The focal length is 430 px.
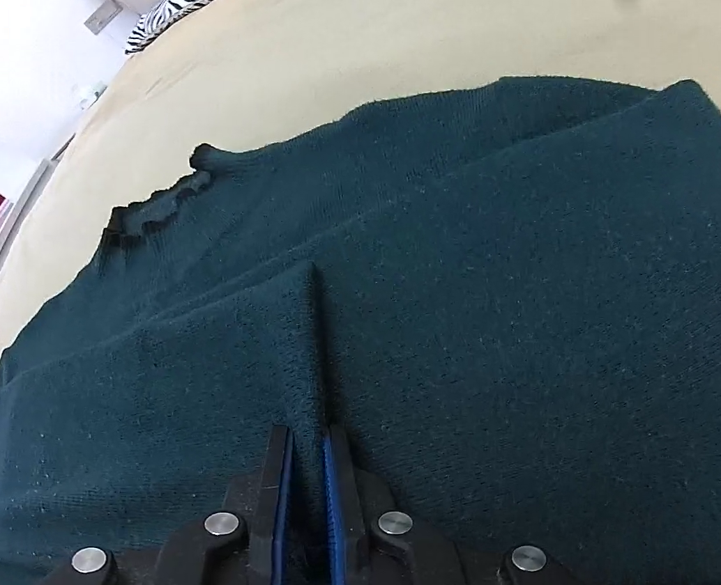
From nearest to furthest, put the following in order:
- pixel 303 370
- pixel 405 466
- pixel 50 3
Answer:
pixel 405 466, pixel 303 370, pixel 50 3

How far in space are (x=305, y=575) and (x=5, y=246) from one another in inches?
63.57

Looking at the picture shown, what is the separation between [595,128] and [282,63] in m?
0.282

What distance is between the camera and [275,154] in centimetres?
22.3

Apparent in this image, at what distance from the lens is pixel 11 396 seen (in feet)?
0.755

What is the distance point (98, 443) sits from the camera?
0.540 feet

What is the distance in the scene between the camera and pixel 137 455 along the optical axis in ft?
0.492

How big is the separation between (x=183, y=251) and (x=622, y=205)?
0.649ft

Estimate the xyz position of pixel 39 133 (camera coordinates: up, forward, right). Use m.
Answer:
(0.742, 1.415, -1.358)

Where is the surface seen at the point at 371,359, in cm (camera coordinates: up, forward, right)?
(-2.0, 13.1, 0.3)

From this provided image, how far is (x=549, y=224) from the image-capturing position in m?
0.121

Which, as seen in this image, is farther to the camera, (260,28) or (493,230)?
(260,28)

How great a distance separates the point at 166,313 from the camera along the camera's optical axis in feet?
0.607

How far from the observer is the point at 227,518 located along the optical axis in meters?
0.073

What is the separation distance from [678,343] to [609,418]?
2.7 centimetres

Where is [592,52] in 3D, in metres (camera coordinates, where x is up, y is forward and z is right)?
(0.121, 0.170, 0.119)

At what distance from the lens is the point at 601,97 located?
0.136m

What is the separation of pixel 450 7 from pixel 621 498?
30.3 centimetres

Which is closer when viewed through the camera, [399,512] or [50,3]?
[399,512]

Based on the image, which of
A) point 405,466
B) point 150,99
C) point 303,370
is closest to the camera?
point 405,466

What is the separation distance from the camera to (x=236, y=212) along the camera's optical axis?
209mm

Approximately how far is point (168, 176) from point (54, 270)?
0.567ft

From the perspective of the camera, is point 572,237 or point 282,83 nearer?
point 572,237
